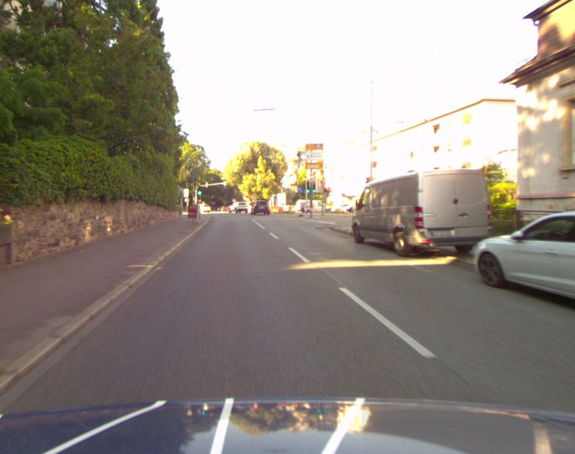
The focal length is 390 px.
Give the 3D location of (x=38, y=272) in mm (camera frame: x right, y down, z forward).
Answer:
(-5517, 1012, 7798)

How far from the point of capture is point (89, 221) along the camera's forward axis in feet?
40.3

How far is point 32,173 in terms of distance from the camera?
8.23 m

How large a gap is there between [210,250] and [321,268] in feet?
16.4

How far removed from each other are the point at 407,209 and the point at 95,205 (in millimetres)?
10187

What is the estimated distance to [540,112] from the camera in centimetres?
1402

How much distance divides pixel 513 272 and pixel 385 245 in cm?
802

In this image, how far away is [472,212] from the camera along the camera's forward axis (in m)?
10.5

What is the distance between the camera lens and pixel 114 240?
46.1 feet

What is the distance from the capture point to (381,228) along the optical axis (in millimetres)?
12791

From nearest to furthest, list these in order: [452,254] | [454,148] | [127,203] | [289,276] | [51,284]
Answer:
1. [51,284]
2. [289,276]
3. [452,254]
4. [127,203]
5. [454,148]

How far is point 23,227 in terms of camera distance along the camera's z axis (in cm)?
821

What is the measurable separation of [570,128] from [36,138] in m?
16.5

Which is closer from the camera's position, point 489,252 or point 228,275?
point 489,252

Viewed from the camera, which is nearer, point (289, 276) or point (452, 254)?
point (289, 276)

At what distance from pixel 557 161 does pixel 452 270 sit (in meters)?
6.29

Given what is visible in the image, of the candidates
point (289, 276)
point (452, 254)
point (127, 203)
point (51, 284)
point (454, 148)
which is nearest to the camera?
point (51, 284)

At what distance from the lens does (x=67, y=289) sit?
672 cm

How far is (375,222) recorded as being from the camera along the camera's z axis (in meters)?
13.2

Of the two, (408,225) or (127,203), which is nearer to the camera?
(408,225)

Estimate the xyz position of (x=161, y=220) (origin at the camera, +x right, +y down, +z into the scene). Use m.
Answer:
(-8.59, -0.43, 24.74)

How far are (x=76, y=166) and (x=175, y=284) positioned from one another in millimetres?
5747

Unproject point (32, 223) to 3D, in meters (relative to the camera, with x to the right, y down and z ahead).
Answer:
(-6.26, -0.06, 8.58)
